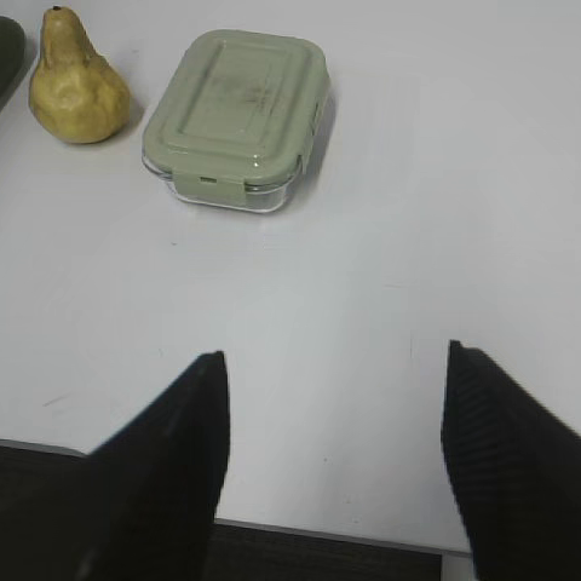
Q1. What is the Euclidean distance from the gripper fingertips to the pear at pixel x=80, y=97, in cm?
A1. 37.2 centimetres.

